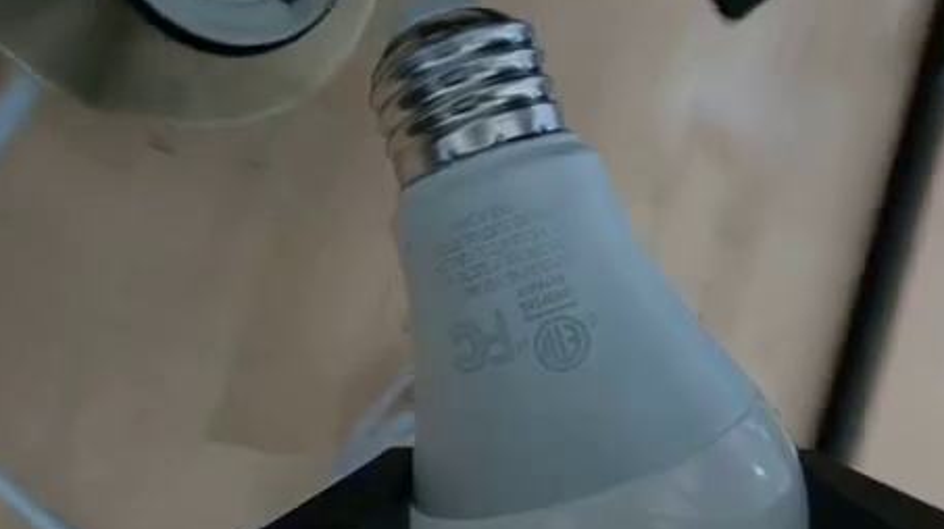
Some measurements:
> I'd like the distance from the camera to the bulb. I need it in centimetres.
8.2
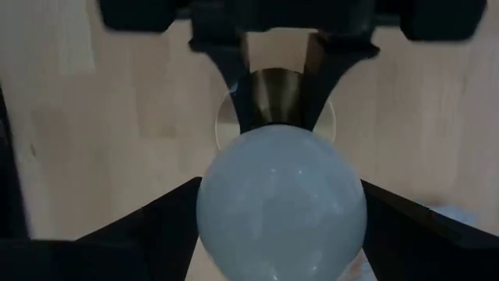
> I'd like the distance from the camera to the lightbulb. I need it in centimetres.
7.6
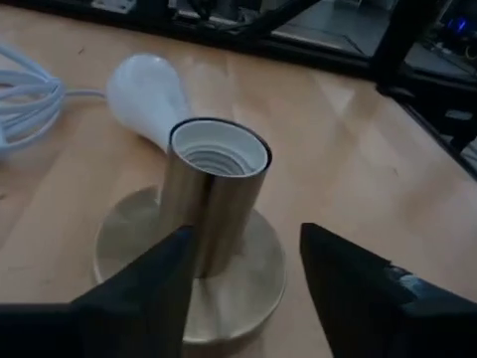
> I'd like the distance from the camera to the brass cylindrical socket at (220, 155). I need it in centimetres.
13.7
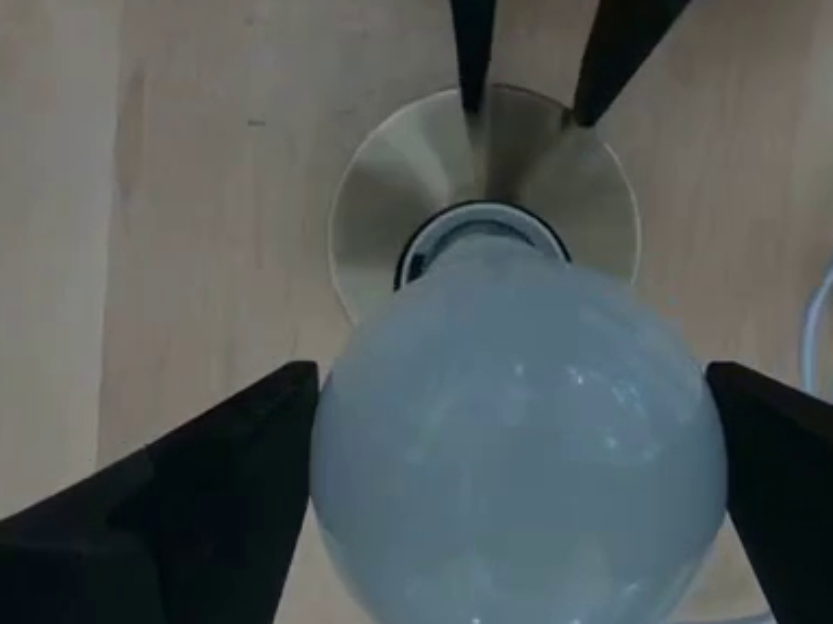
> I'd like the distance from the camera to the bulb. I need it in centimetres.
8.6
